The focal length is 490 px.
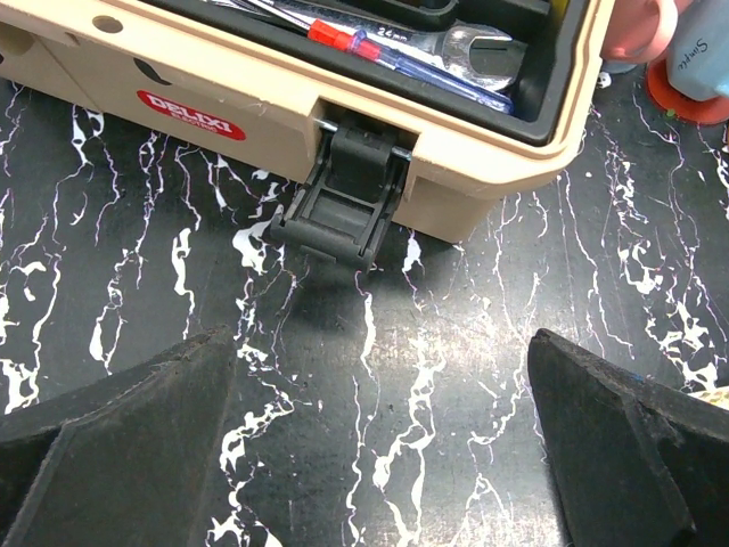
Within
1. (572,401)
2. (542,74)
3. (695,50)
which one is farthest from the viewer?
(695,50)

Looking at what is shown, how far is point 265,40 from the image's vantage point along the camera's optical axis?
0.776 feet

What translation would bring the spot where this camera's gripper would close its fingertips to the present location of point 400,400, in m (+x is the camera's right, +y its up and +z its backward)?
(0.022, -0.074, -0.210)

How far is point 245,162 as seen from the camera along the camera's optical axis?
38.9 centimetres

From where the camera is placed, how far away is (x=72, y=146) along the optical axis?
1.327 feet

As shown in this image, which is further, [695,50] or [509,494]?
[695,50]

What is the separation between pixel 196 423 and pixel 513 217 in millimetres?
332

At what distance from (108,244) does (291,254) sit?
0.139 metres

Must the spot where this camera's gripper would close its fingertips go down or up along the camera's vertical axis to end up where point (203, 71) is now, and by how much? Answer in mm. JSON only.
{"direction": "up", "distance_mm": 112}

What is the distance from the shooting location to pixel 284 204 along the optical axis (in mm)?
396

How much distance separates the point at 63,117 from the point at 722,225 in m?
0.556

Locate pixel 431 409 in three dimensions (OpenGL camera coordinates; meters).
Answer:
(0.049, -0.100, -0.358)

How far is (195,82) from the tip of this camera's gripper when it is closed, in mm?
165

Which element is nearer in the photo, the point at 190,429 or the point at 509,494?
the point at 190,429

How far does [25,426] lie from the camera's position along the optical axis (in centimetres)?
7.6

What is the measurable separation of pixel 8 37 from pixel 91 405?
0.308 meters

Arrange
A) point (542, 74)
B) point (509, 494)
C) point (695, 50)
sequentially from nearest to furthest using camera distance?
point (542, 74) → point (509, 494) → point (695, 50)

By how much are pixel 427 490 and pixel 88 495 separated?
0.304 metres

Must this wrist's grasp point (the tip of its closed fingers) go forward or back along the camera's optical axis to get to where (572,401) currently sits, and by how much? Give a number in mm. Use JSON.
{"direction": "back", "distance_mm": 37}

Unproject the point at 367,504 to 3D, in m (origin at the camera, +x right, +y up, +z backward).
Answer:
(0.002, -0.161, -0.340)

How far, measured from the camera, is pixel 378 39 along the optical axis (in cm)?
28.1

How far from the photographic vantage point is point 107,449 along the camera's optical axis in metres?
0.083

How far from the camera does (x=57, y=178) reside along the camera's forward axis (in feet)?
1.304

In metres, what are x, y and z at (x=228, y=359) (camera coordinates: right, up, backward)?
(-0.040, -0.026, -0.148)

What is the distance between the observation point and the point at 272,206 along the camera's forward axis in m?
0.396

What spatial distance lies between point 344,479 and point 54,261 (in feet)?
0.887

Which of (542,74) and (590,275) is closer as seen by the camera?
(542,74)
